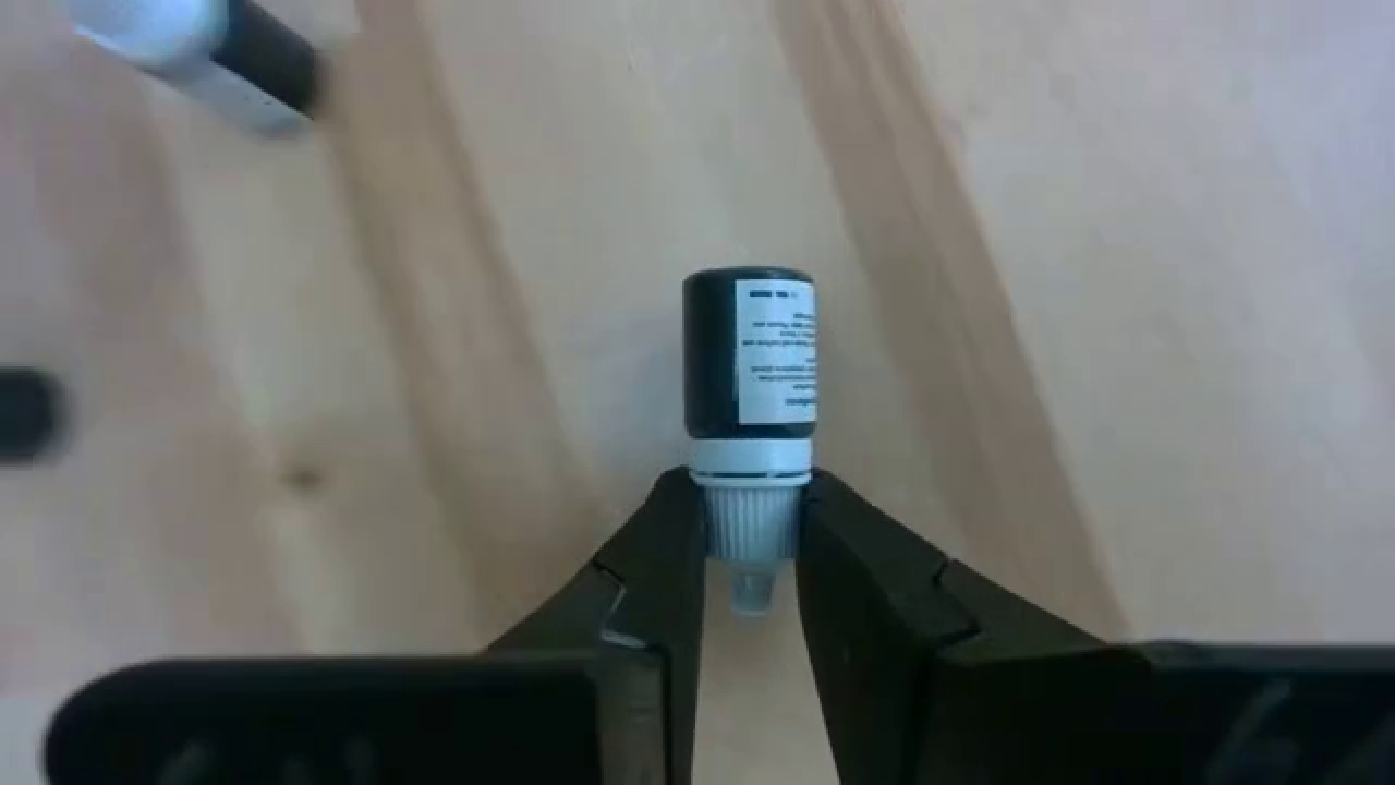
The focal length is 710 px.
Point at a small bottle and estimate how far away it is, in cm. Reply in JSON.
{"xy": [748, 304], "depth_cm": 9.3}
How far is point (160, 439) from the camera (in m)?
0.13
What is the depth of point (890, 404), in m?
0.11
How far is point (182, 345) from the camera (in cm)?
13.0
